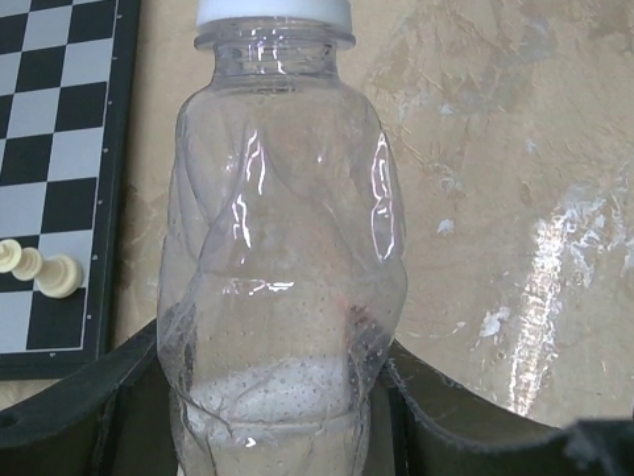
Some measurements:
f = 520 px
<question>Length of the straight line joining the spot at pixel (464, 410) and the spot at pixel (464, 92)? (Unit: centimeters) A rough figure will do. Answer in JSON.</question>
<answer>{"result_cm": 28}</answer>
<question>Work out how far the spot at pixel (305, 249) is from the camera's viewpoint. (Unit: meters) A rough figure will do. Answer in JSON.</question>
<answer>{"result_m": 0.09}</answer>
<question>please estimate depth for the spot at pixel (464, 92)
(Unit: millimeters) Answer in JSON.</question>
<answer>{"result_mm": 321}</answer>
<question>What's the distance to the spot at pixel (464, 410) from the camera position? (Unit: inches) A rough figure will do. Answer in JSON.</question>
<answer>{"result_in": 3}</answer>
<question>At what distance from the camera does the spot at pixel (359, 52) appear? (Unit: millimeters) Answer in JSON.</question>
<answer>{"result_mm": 341}</answer>
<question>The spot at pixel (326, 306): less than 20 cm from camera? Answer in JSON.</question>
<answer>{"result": true}</answer>
